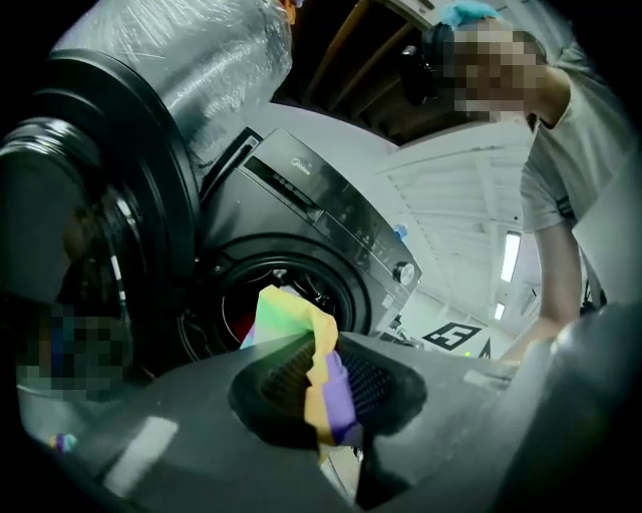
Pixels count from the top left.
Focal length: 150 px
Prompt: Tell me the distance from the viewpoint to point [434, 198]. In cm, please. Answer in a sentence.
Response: The camera is separated from point [434, 198] by 201.6cm.

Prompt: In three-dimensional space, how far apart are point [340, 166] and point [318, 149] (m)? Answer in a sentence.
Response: The distance from point [340, 166] to point [318, 149] is 0.303m.

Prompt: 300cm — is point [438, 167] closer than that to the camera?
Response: Yep

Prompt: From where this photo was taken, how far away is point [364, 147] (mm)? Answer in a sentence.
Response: In this image, the depth of point [364, 147] is roughly 1510mm.

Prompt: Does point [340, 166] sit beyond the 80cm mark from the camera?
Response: Yep

